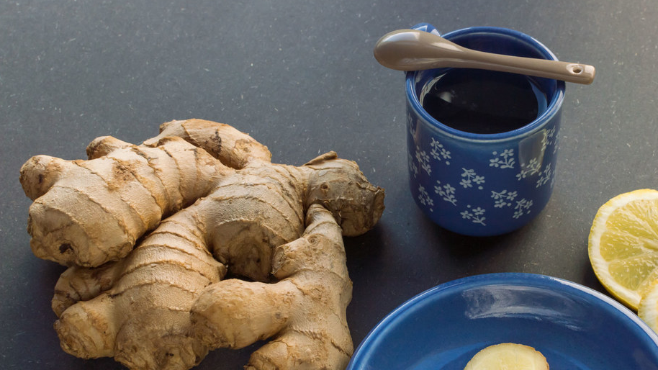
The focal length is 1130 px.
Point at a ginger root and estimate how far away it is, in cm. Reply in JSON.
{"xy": [192, 244], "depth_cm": 48.9}
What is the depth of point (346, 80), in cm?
60.8
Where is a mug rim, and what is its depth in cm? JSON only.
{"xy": [503, 134], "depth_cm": 46.6}
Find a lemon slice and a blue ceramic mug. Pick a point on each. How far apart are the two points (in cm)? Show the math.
Lemon slice: at (654, 240), depth ≈ 50.7 cm
Blue ceramic mug: at (483, 155), depth ≈ 47.5 cm
Gap across the image ≈ 8.7 cm
Depth gap = 50.7 - 47.5 = 3.2 cm
Distance = √(gap across the image² + depth gap²) = √(8.7² + 3.2²) = 9.3 cm
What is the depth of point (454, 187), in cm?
49.7
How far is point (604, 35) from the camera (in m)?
0.624
